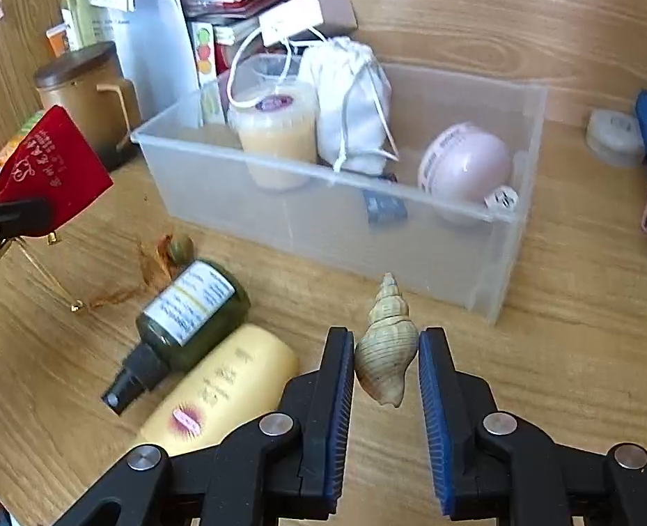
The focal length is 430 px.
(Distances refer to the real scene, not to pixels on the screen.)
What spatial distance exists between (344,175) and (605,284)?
0.180 metres

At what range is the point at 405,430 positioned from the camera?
0.189 metres

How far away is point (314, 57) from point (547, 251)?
0.712ft

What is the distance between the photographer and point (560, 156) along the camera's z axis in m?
0.333

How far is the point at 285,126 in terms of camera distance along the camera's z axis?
28.1cm

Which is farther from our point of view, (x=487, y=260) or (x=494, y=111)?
(x=494, y=111)

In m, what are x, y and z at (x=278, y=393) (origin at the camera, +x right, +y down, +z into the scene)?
(-0.022, 0.061, 0.195)

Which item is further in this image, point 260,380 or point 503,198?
point 503,198

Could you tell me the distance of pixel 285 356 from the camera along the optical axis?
0.201 meters

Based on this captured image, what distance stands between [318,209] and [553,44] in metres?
0.294

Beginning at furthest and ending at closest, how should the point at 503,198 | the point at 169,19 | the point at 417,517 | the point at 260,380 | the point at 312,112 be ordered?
the point at 169,19
the point at 312,112
the point at 503,198
the point at 260,380
the point at 417,517

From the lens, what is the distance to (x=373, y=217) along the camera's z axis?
8.51 inches

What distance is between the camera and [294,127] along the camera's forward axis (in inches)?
11.19

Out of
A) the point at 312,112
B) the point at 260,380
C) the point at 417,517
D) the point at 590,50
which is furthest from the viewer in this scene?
the point at 590,50

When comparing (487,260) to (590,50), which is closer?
(487,260)

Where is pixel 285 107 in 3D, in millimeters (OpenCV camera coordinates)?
(-29, -110, 292)

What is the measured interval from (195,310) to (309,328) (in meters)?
0.065

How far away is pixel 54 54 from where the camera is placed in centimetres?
42.8

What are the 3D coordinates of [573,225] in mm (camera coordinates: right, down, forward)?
(179, -26, 271)

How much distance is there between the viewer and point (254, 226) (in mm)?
277

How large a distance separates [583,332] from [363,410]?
0.431ft

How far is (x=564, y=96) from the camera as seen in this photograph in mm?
353

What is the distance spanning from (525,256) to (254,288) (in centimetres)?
17.4
